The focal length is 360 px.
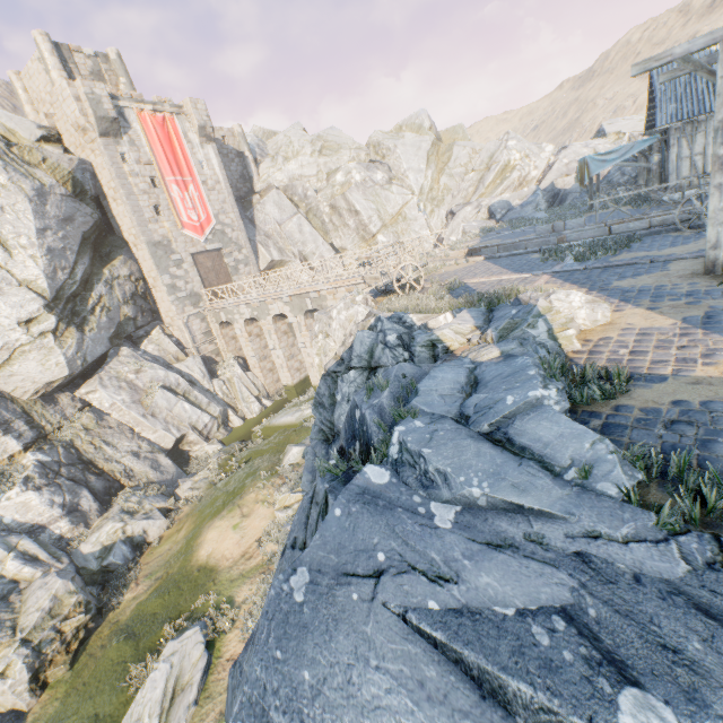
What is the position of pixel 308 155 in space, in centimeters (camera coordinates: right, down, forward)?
(-544, -2133, 3741)

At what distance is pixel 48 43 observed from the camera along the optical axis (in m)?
24.5

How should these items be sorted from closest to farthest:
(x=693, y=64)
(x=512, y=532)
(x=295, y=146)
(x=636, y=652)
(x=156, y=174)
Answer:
(x=636, y=652) < (x=512, y=532) < (x=693, y=64) < (x=156, y=174) < (x=295, y=146)

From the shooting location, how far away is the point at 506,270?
12.6 m

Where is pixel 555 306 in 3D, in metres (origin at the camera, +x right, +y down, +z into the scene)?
(3.42, -0.97, 6.38)

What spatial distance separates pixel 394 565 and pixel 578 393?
122 inches

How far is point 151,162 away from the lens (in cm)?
2523

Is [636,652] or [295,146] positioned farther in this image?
[295,146]

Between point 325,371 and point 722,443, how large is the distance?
8428 mm

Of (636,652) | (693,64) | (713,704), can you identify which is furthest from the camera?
(693,64)

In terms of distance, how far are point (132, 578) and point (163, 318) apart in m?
18.4

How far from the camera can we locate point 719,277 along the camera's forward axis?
23.0 ft

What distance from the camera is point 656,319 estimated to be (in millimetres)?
6000

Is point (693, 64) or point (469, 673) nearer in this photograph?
point (469, 673)

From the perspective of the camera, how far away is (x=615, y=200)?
24219mm

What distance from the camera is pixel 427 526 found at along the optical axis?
9.56 ft

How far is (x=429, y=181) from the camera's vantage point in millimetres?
36469

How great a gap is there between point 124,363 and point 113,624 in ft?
49.0

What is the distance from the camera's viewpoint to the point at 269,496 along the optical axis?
51.8 ft

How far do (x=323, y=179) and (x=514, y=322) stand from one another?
123 feet

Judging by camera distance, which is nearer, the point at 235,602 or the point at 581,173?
the point at 235,602

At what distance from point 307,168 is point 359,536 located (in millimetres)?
40947

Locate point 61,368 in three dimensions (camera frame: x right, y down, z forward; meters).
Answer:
(-16.55, 0.41, 19.95)
